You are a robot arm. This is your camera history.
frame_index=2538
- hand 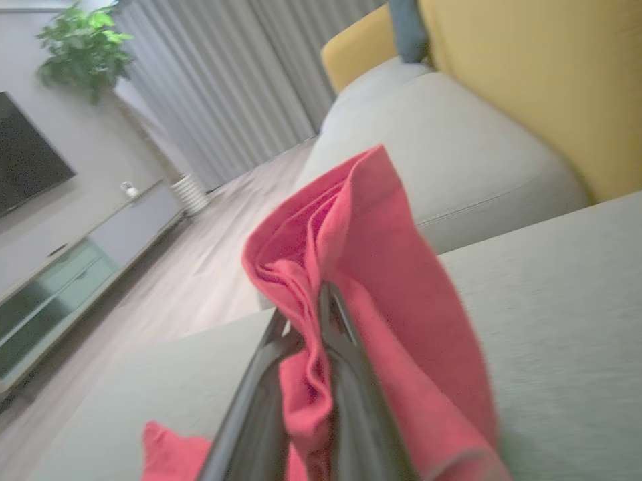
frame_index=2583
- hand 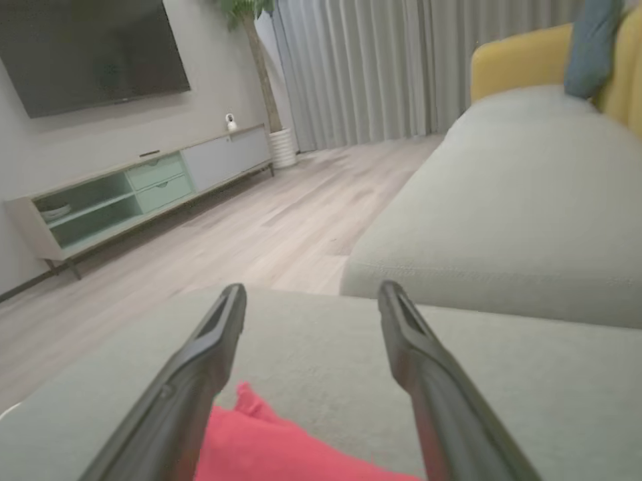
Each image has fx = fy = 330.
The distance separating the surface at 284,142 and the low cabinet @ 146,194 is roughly 165.1 centimeters.
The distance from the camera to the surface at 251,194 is 272.1 centimeters.
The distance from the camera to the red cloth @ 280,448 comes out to 17.6 centimeters.
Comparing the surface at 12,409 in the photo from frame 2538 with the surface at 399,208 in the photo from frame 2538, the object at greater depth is the surface at 12,409 in the photo from frame 2538.
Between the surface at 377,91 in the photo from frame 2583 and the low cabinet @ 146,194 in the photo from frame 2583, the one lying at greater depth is the surface at 377,91 in the photo from frame 2583.
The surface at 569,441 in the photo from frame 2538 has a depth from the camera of 15.9 centimeters.
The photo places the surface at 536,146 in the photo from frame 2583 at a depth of 85.4 centimeters.
